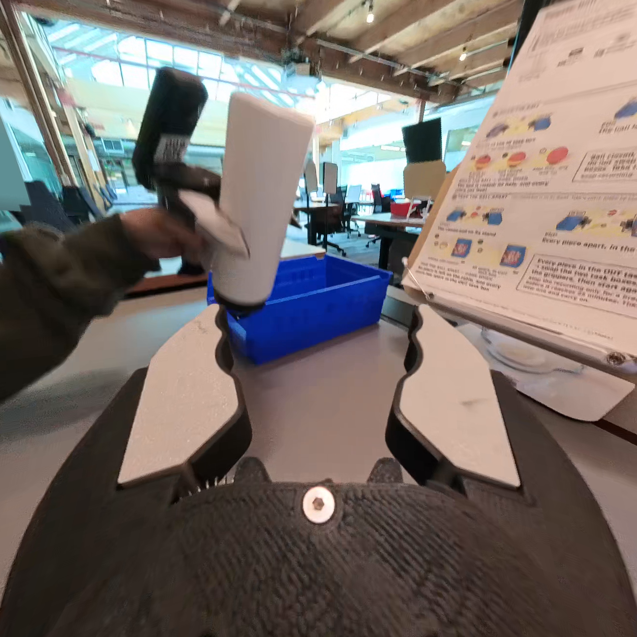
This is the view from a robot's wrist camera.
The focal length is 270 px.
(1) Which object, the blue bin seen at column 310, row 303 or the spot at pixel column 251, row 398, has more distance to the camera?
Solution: the blue bin seen at column 310, row 303
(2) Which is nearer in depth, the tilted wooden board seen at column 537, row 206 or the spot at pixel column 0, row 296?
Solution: The spot at pixel column 0, row 296.
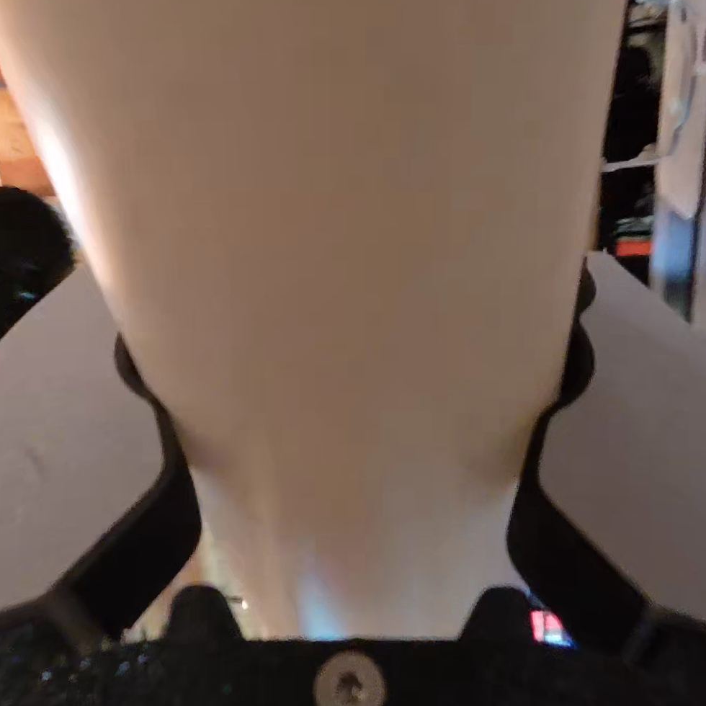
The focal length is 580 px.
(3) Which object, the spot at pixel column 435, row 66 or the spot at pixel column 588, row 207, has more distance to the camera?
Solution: the spot at pixel column 588, row 207
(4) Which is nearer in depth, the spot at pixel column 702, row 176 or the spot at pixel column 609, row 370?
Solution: The spot at pixel column 609, row 370.
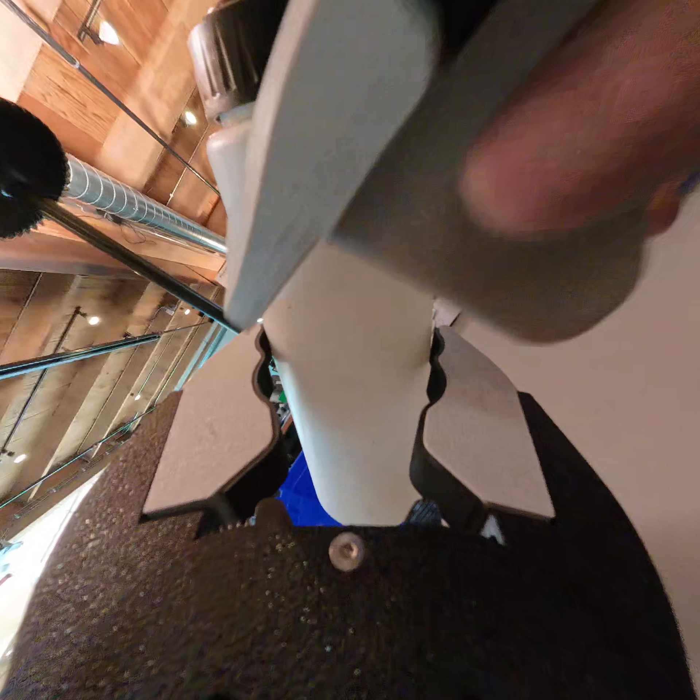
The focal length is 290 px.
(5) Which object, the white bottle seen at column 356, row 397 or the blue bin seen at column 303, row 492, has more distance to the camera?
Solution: the blue bin
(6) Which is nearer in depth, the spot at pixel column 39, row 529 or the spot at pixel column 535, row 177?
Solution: The spot at pixel column 535, row 177.
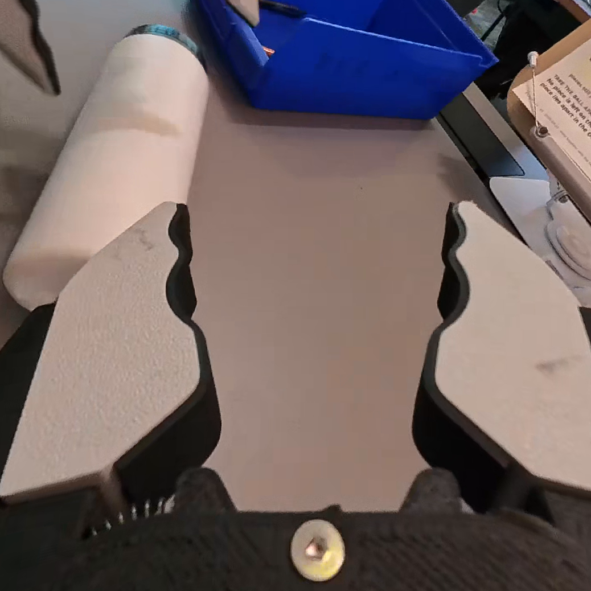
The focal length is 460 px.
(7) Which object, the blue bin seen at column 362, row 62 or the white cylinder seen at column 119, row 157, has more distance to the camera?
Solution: the blue bin
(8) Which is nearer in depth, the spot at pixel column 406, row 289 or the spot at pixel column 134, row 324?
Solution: The spot at pixel column 134, row 324.
